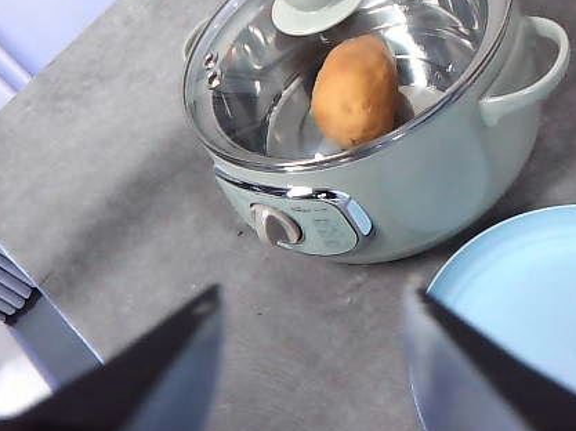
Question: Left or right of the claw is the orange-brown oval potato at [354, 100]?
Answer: Hmm, right.

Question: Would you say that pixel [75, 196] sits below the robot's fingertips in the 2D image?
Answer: No.

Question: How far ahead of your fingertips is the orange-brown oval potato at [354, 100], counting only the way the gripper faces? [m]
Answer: 0.31 m in the pointing direction.

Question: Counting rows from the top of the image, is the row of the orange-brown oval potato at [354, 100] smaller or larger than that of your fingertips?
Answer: The row number is smaller for the orange-brown oval potato at [354, 100].

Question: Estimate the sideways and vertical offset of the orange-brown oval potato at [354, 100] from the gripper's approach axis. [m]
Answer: It's 0.03 m to the right and 0.03 m down.

